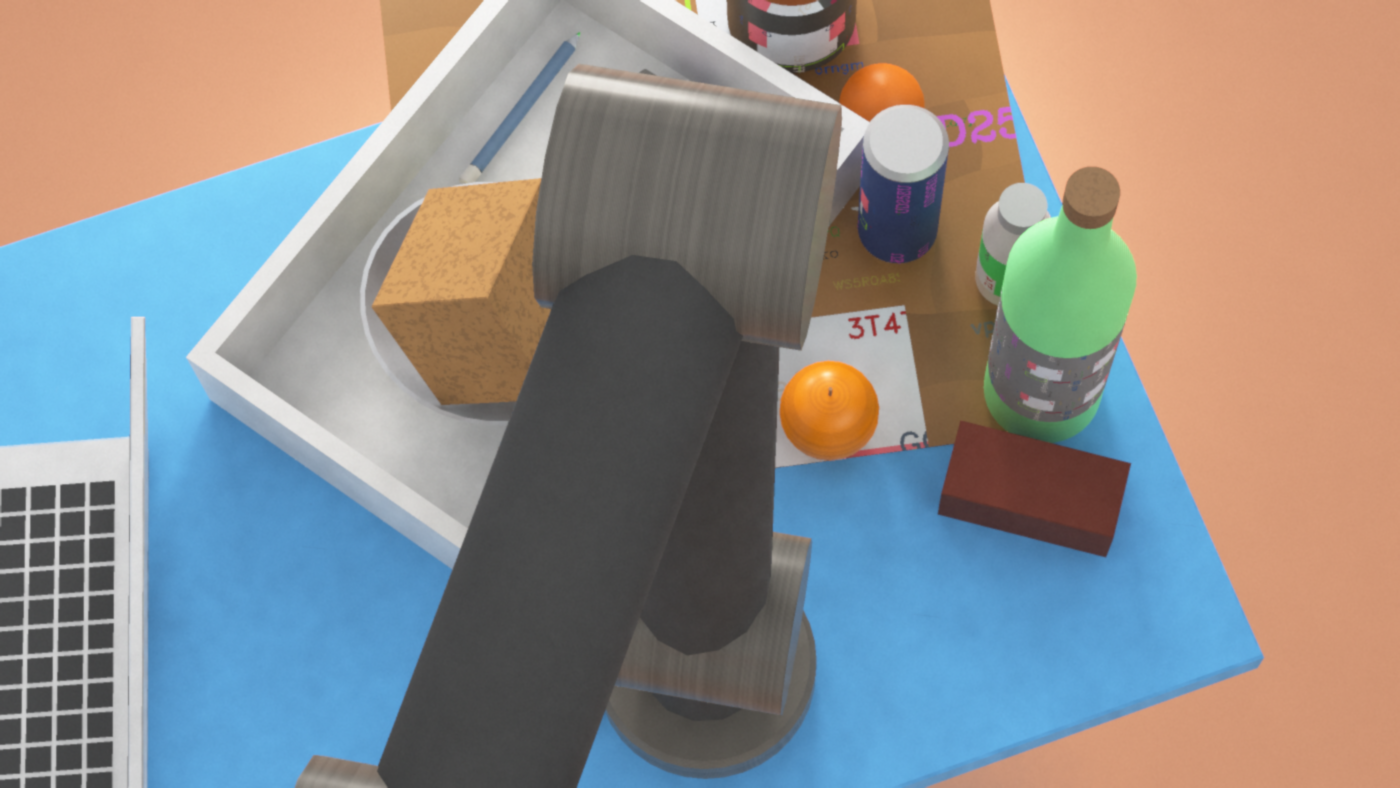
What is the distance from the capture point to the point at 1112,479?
1.682 metres

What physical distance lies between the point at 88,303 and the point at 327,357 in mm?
167

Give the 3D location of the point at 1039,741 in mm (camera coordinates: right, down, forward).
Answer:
(211, 216, 1680)

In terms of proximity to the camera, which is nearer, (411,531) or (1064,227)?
(1064,227)

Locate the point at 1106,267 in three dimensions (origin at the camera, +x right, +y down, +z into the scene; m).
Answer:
(0.231, -0.072, 1.532)

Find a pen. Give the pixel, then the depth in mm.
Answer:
(519, 111), 1817 mm

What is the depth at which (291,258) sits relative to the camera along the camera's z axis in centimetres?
171.5

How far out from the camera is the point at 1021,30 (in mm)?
2779

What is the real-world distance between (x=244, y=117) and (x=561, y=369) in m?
1.740

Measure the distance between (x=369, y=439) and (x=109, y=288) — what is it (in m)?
0.210

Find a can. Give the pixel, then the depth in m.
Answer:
(902,183), 1.664 m

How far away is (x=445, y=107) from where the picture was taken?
1789mm

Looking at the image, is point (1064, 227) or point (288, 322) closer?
point (1064, 227)

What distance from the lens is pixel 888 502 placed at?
172.6 centimetres

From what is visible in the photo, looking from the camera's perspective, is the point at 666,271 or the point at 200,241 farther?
the point at 200,241

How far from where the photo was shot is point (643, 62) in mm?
1838

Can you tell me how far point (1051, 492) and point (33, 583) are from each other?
64.4 cm

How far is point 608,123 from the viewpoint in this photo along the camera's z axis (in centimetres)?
110.0

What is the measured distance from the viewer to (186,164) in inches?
108.30
